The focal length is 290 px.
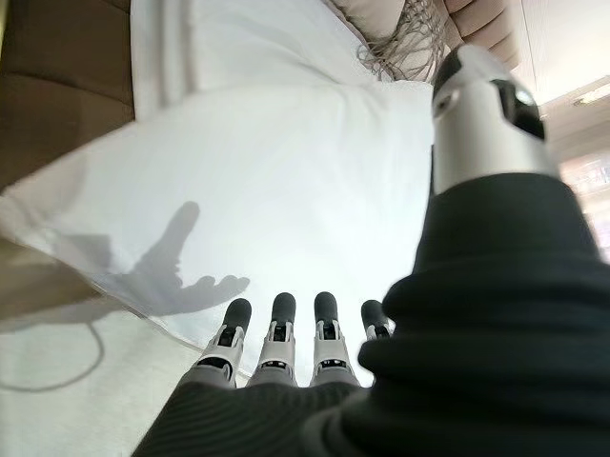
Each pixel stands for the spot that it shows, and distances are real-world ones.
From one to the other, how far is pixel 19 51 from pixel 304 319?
539 millimetres

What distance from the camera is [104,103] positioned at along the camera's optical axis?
0.461m

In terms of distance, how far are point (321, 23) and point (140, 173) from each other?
652 millimetres

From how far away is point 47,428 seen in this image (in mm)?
270

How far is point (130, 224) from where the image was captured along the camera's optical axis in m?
0.279

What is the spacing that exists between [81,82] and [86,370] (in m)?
0.418

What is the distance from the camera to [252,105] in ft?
1.195

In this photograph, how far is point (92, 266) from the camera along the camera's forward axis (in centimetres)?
27.7

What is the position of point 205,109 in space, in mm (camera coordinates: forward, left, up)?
(341, 106, 142)

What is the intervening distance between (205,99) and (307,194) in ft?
0.540

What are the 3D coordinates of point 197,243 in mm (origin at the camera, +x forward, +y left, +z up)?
(286, 97, -11)

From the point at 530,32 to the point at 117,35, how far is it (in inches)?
77.09

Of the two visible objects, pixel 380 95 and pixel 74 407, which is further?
pixel 380 95

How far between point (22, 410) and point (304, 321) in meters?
0.275

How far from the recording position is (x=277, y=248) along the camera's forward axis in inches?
12.25

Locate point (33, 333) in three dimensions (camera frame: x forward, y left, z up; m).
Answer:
(0.289, 0.258, -0.100)

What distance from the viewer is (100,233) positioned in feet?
0.905

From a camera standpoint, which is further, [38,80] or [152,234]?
[38,80]

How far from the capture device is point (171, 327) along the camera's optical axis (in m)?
0.287

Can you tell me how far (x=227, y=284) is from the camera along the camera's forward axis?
0.286 m

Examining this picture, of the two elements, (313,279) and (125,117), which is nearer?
(313,279)
